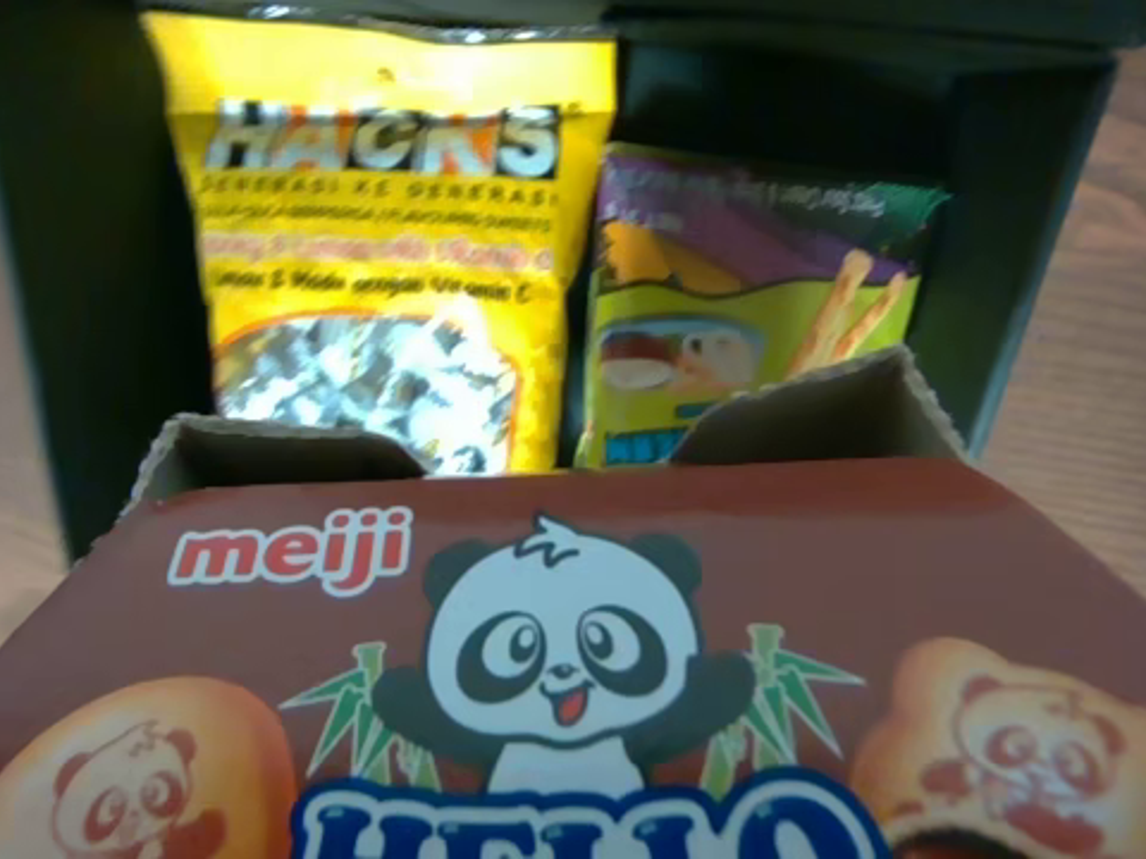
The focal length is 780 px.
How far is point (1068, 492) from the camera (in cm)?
21.7
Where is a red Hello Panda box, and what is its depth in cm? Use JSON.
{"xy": [791, 654], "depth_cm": 6.9}
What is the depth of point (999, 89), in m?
0.148
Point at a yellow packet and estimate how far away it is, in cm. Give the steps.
Position in the image: (387, 146)
Edge pixels: (200, 236), (579, 255)
Span in pixels = sqrt((579 - 200)^2 + (255 - 236)^2) = 379 px
Physical span ≈ 9.5 cm
Distance from the camera = focal length * physical span / span in pixels = 780 * 9.5 / 379 = 19.6 cm
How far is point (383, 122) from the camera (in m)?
0.189
